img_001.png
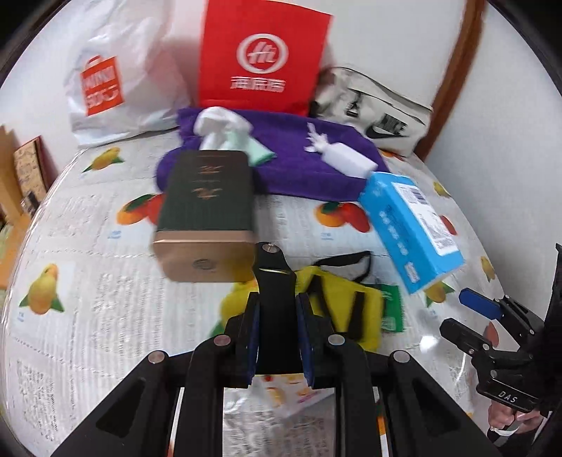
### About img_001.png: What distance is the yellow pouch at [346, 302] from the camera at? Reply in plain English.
Looking through the camera, the yellow pouch at [346, 302] is about 18.1 cm away.

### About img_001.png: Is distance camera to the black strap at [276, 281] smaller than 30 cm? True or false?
true

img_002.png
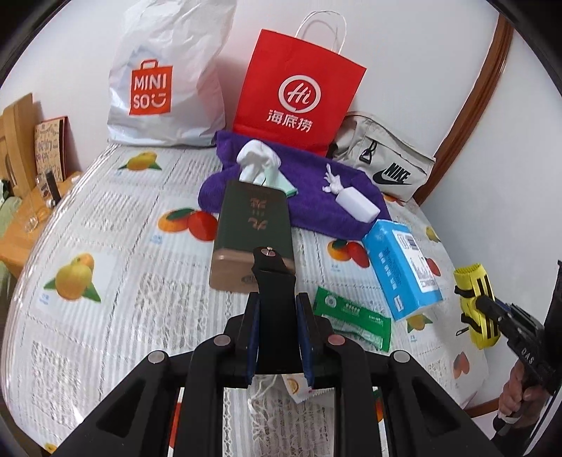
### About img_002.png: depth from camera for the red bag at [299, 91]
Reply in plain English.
Measured from the camera, the red bag at [299, 91] is 35.2 cm away.

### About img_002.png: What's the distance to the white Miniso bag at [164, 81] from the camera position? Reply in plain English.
In camera coordinates, the white Miniso bag at [164, 81] has a depth of 23.5 cm.

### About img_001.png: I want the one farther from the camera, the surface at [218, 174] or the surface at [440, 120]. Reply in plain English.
Of the surface at [218, 174] and the surface at [440, 120], the one farther from the camera is the surface at [440, 120].

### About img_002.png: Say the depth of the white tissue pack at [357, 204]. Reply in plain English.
The z-distance from the camera to the white tissue pack at [357, 204] is 38.3 cm.

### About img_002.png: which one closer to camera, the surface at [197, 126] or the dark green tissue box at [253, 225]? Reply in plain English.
Comparing the surface at [197, 126] and the dark green tissue box at [253, 225], the smaller distance from the camera belongs to the dark green tissue box at [253, 225].

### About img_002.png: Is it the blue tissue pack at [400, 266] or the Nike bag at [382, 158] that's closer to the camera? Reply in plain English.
In the comparison between the blue tissue pack at [400, 266] and the Nike bag at [382, 158], the closer to the camera is the blue tissue pack.

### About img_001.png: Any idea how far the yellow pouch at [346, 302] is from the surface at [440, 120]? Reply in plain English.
The yellow pouch at [346, 302] and the surface at [440, 120] sit about 76.3 cm from each other.

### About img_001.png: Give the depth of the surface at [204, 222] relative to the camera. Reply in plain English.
The depth at the surface at [204, 222] is 14.8 cm.

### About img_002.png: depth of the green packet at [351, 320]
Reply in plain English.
The camera sees the green packet at [351, 320] at a depth of 25.0 cm.

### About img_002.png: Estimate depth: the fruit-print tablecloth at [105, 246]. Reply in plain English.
The fruit-print tablecloth at [105, 246] lies at roughly 20.1 cm from the camera.

